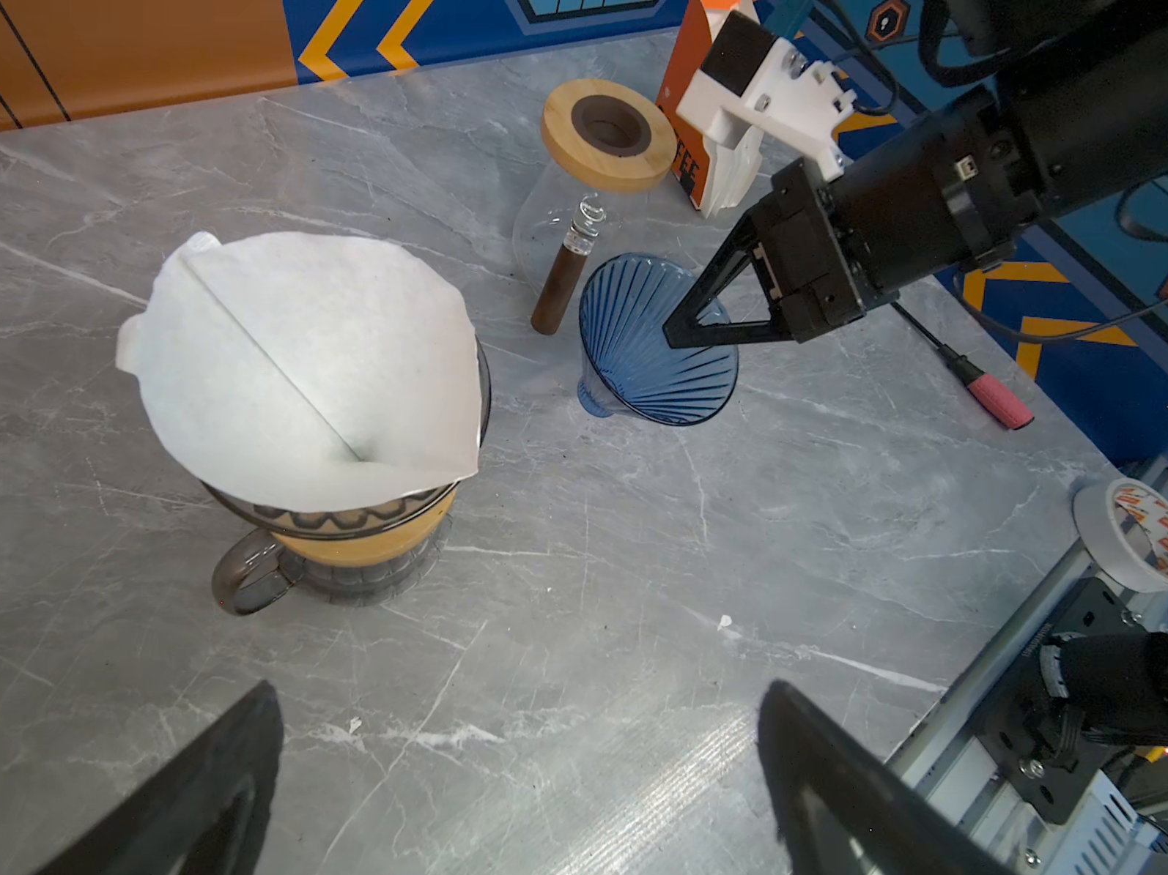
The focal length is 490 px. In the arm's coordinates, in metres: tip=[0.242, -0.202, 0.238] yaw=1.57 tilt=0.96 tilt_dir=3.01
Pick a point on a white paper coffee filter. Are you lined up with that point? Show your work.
White paper coffee filter: at (309, 357)
Where the gripper would land if it went straight down: (444, 710)
Offset right in the picture ≈ -0.072 m
Offset up in the picture ≈ 0.119 m
Picture right, in the arm's axes = (cos(yaw), sin(yaw)) = (cos(1.57), sin(1.57)) = (0.001, 1.000)
Picture up, in the arm's axes = (-sin(yaw), cos(yaw)) = (-1.000, 0.001)
Move = offset right × picture right + offset up × picture up = -0.072 × (0.001, 1.000) + 0.119 × (-1.000, 0.001) = (-0.119, -0.072) m
New position = tip + move = (0.242, -0.202) + (-0.119, -0.072) = (0.123, -0.274) m
Length of the move = √((-0.119)² + (-0.072)²) = 0.139 m
Lined up (within 0.02 m)? 0.139 ≥ 0.02, so no
